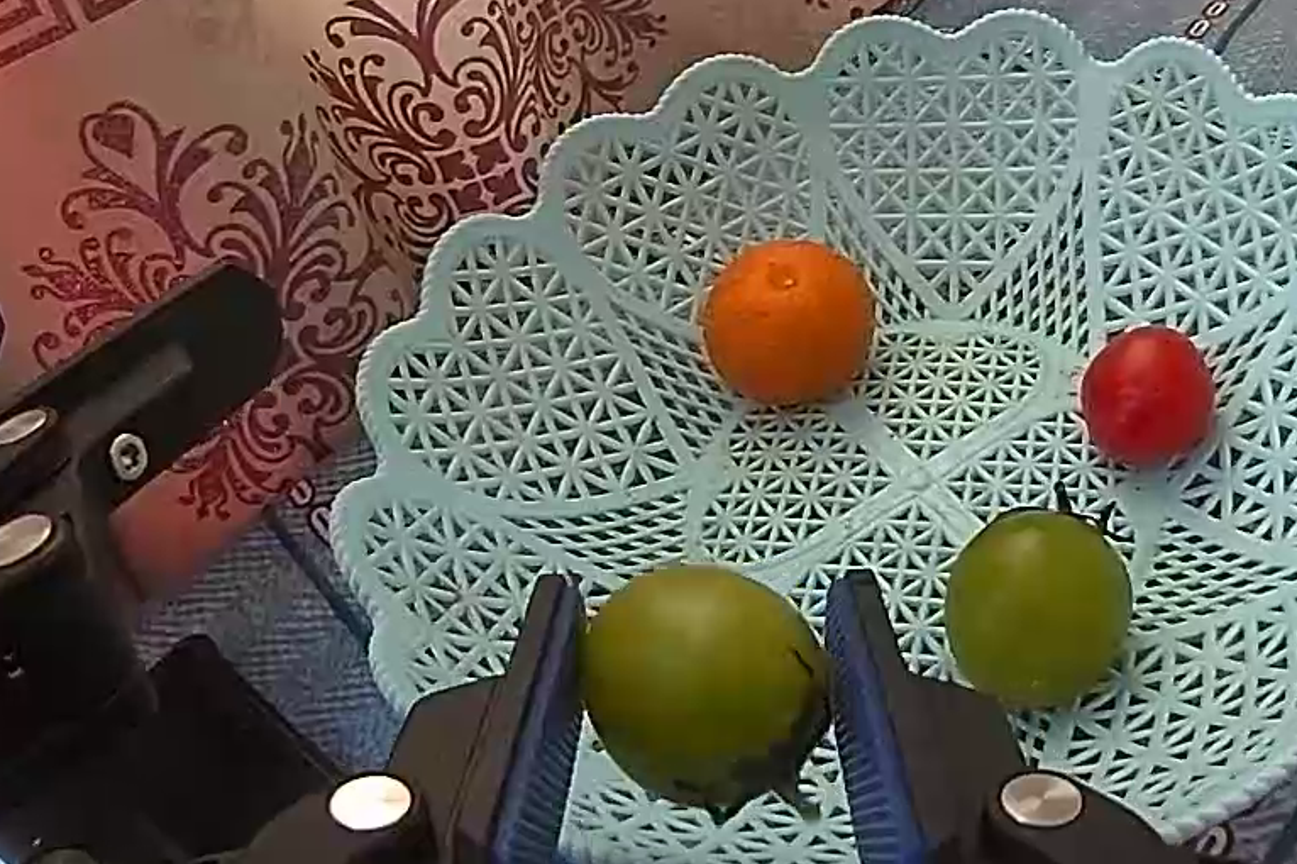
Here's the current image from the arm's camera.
(1) To get the orange at (784,317) sliding away from the red fruit at (1142,387), which side of it do I hit, right or left, camera view?
Solution: right
(2) Which thirds line could the light blue lattice basket at (1030,195) reach without crossing the centre of the frame: left or right?
Solution: right
(3) If a box is put right beside the orange at (784,317) on its left-hand side in the picture, is it horizontally closer to the green tomato at (1038,585) than the orange at (784,317) is?
Solution: no
(4) If every pixel's x were replaced by width minus x, which side would the red fruit at (1142,387) land on, left or right?
Solution: left
